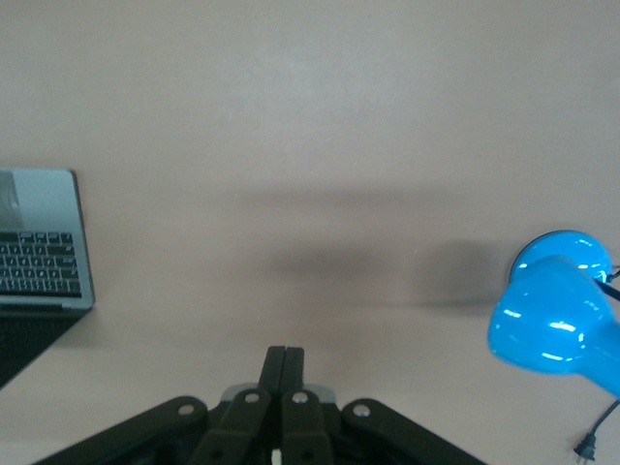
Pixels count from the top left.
point column 296, row 319 distance from lens ... 57.7 cm
distant one of point column 196, row 386, point column 94, row 163 ... Point column 196, row 386
point column 454, row 363 behind point column 380, row 410 (depth) ... 48.3 cm
range to point column 484, row 342 ... 58.1 cm
point column 136, row 275 depth estimate ... 56.3 cm
